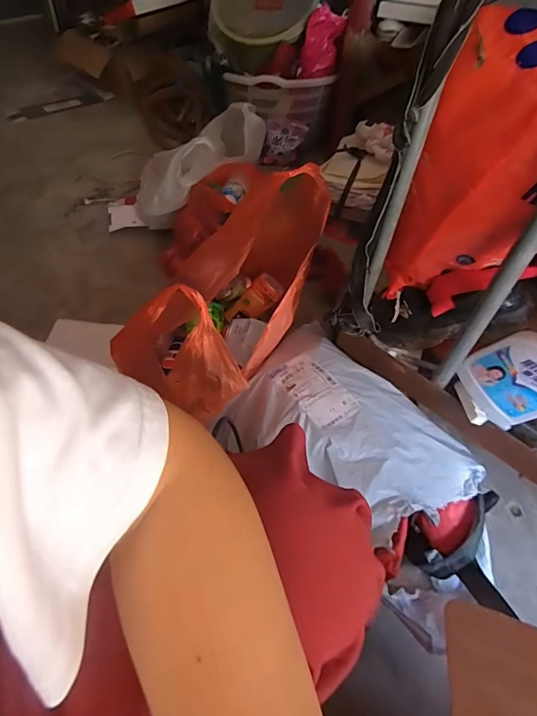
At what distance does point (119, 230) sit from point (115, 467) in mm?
1060

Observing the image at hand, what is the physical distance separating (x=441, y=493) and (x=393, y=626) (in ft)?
0.629

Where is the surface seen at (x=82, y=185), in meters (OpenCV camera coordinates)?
(-0.678, -0.631, 1.236)

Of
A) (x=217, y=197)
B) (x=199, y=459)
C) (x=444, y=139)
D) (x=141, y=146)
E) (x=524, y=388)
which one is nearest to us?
(x=199, y=459)

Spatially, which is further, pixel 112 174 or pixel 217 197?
pixel 112 174

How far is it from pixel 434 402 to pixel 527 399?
11.9 cm

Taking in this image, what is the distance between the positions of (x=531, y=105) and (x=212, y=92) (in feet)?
5.190

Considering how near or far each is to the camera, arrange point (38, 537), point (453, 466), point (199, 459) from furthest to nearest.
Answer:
1. point (453, 466)
2. point (199, 459)
3. point (38, 537)

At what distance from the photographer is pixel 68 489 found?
6.32 inches

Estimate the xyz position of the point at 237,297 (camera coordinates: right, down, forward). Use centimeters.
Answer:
(-7.2, -14.1, 80.6)

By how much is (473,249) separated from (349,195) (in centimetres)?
66.4

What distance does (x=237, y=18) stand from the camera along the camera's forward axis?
1.100m

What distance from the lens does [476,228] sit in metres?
0.454

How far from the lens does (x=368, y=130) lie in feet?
3.436

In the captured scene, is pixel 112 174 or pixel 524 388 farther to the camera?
pixel 112 174

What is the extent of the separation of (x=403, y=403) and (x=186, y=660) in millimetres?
501

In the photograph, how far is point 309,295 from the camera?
1036mm

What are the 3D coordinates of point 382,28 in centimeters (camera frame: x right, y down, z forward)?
(31.7, -93.7, 97.8)

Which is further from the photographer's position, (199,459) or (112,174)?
(112,174)

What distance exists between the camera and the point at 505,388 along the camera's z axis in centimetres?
53.9

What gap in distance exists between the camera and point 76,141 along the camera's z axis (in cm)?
154.7

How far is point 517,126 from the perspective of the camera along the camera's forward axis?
361mm

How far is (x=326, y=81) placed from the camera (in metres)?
1.168
